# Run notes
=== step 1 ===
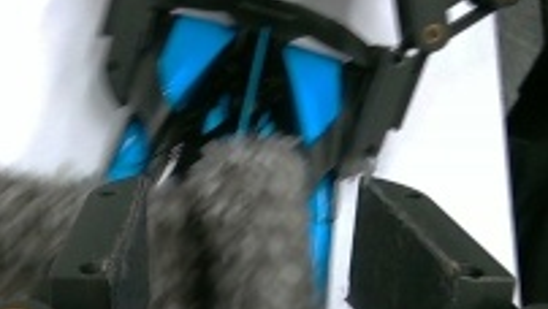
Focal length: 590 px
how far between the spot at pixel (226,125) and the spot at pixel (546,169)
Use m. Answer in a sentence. The actual distance between the spot at pixel (226,125) and the spot at pixel (546,169) is close to 0.253 meters.
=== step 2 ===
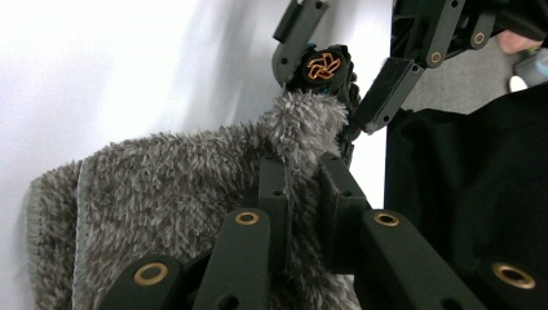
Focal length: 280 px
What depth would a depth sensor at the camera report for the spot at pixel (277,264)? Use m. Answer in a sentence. From the lens, the spot at pixel (277,264) is about 0.074 meters away.
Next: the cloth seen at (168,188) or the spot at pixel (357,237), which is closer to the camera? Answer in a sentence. Of the cloth seen at (168,188) and the spot at pixel (357,237), the camera is closer to the spot at pixel (357,237).
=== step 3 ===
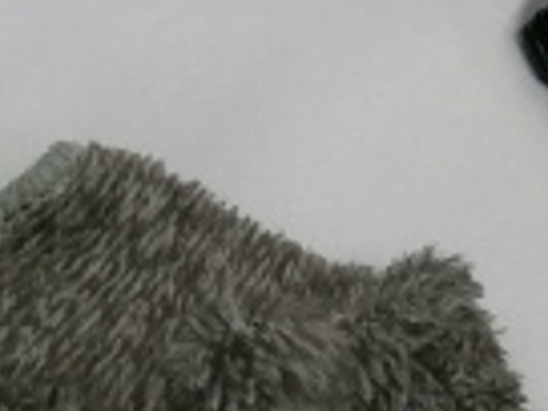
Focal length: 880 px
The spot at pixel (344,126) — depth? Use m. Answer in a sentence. From where the picture was taken, the spot at pixel (344,126) is about 0.208 meters away.
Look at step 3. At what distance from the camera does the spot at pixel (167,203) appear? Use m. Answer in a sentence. The range from the camera to the spot at pixel (167,203) is 0.171 meters.
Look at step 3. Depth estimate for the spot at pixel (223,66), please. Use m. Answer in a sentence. Relative to the camera, the spot at pixel (223,66) sits at a depth of 0.210 meters.
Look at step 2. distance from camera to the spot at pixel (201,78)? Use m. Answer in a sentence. The spot at pixel (201,78) lies at roughly 0.169 meters from the camera.
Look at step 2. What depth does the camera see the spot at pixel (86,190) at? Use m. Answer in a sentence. The spot at pixel (86,190) has a depth from the camera of 0.096 meters.
